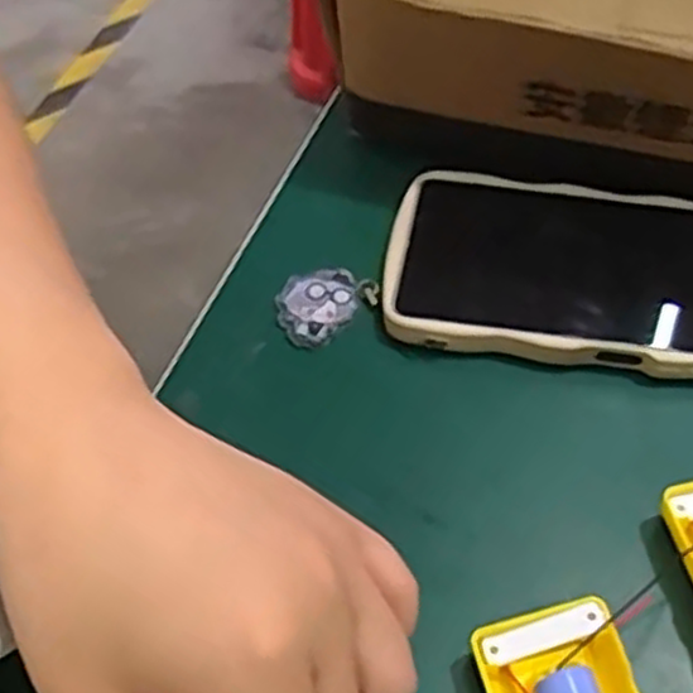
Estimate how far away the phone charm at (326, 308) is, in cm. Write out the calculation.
Edges: (274, 302), (378, 302)
True size ≈ 4.0 cm
Size in pixels = 378 - 274 = 104 px
Focal length ≈ 920 px
Depth = focal length · true size / size in pixels = 920 · 4.0 / 104 = 35.4 cm
